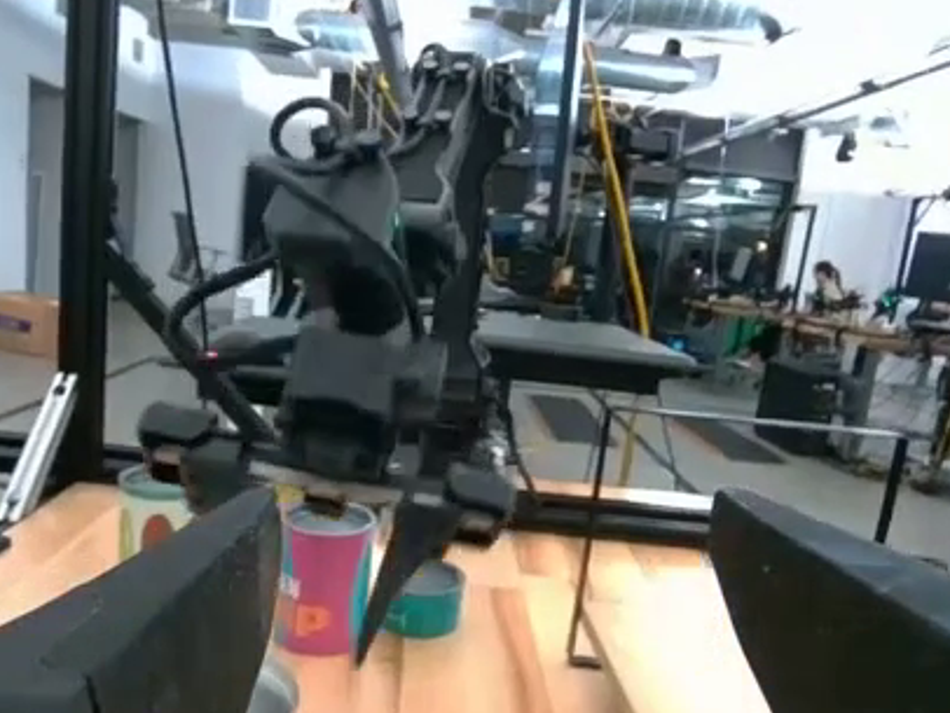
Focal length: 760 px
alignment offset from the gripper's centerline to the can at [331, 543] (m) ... left: 0.079 / down: 0.208
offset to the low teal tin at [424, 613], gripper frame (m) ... left: 0.020 / down: 0.279 / forward: 0.345
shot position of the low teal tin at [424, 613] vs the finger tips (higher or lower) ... lower
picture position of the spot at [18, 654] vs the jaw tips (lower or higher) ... lower
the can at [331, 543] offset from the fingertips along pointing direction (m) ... 0.322
